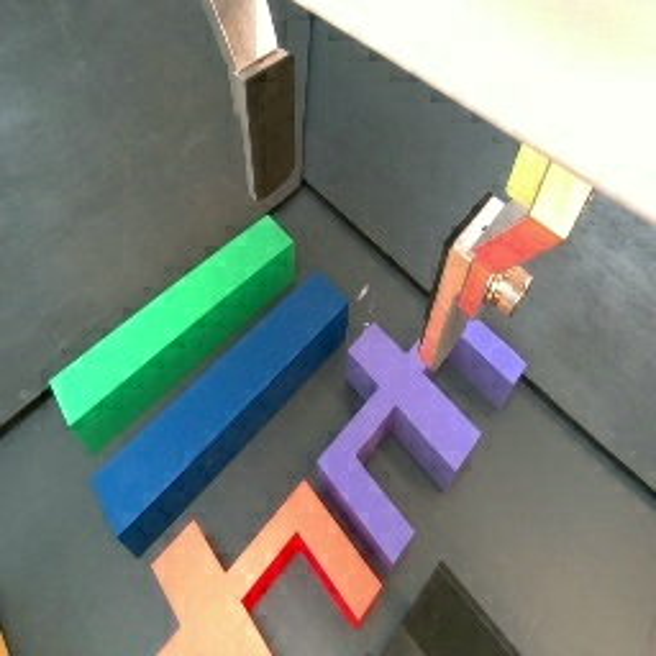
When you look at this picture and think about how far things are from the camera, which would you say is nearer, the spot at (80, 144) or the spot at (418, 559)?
the spot at (418, 559)
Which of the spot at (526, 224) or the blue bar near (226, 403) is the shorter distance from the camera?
the spot at (526, 224)
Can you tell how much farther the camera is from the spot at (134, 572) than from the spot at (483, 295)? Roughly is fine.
roughly 6 inches
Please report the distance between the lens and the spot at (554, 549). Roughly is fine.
roughly 11 inches
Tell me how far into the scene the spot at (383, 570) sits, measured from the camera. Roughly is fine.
roughly 10 inches
